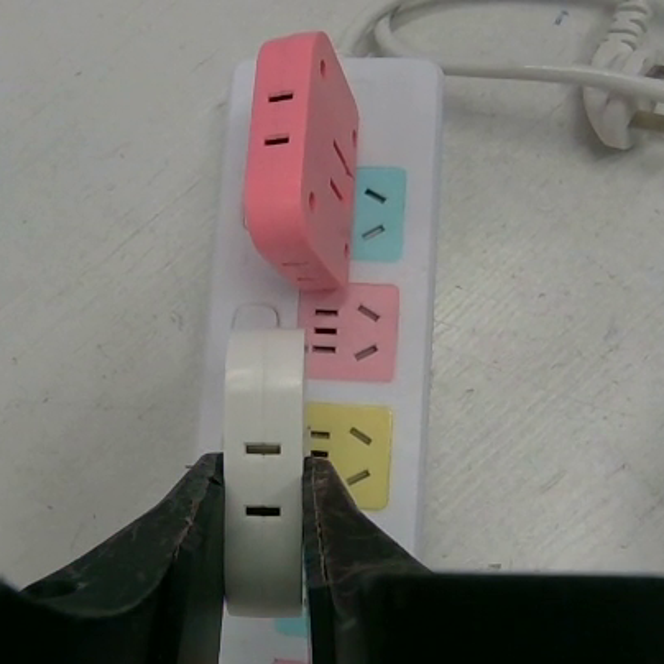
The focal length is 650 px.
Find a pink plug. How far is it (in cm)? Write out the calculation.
Location: (306, 114)
Endpoints: (294, 283), (308, 33)
Apparent span = sqrt((308 - 294)**2 + (283 - 33)**2) = 250 px
Actual span ~ 6.8 cm
Depth = focal length * actual span / apparent span = 650 * 6.8 / 250 = 17.7 cm
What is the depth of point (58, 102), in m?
0.276
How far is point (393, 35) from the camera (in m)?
0.259
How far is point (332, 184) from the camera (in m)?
0.195
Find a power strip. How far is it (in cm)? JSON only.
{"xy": [367, 357], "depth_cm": 21.7}
